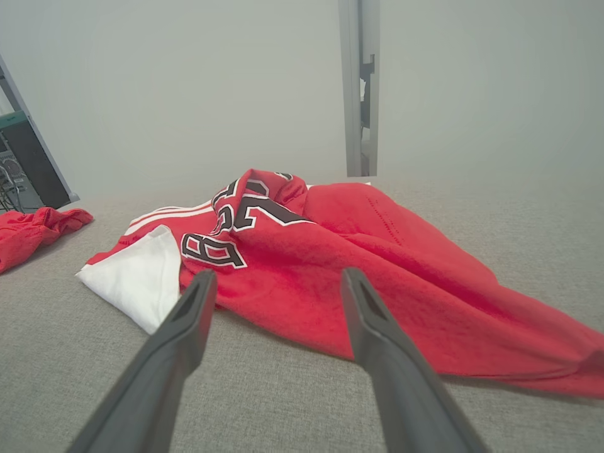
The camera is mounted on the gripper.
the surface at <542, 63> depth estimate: 59.7cm
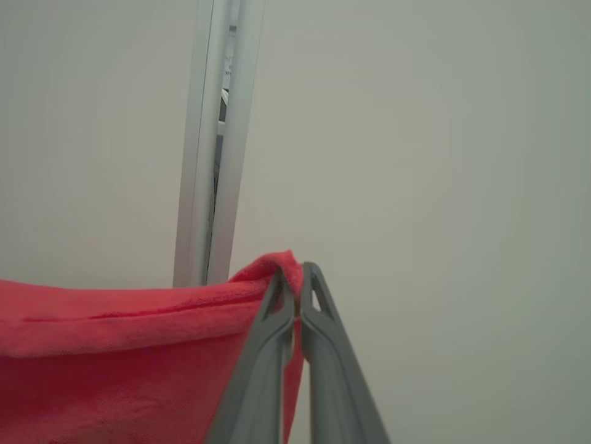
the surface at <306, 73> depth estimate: 35.5cm
